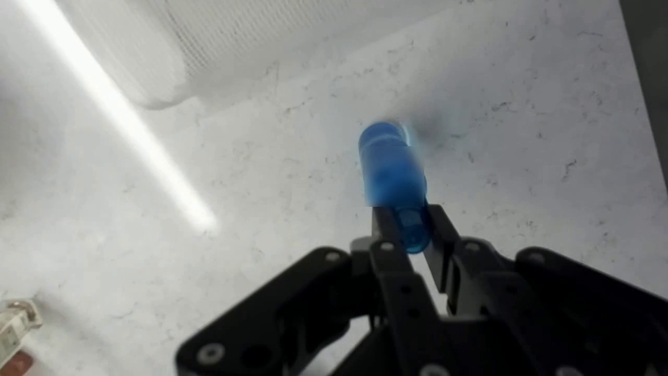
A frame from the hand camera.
* **sensor-to-spot at x=313, y=55 distance:** 24.5 centimetres
* **sensor-to-spot at x=73, y=127 distance:** 25.5 centimetres
* **sensor-to-spot at x=10, y=45 distance:** 23.6 centimetres
* **sensor-to-spot at x=191, y=237 distance:** 28.8 centimetres
* **sensor-to-spot at x=492, y=233 distance:** 29.8 centimetres
* **sensor-to-spot at x=132, y=249 distance:** 28.9 centimetres
* **estimated depth of the spot at x=169, y=173:** 26.9 centimetres
